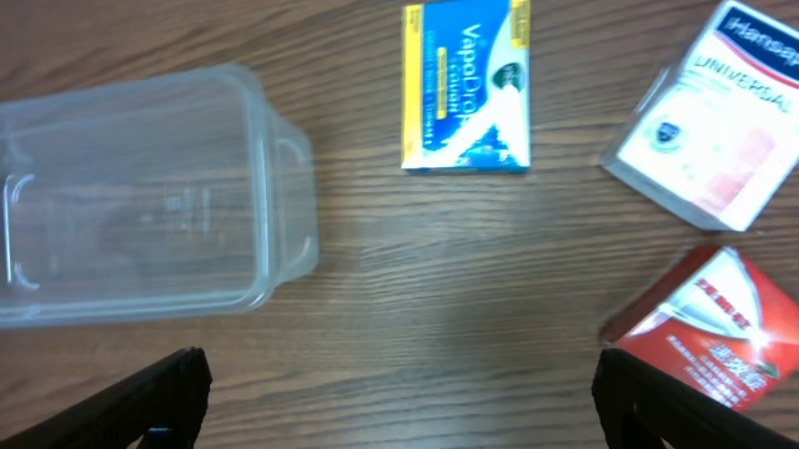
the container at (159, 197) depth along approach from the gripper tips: 9.4 inches.
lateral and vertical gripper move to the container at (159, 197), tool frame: Left 7.8 inches, then down 1.9 inches.
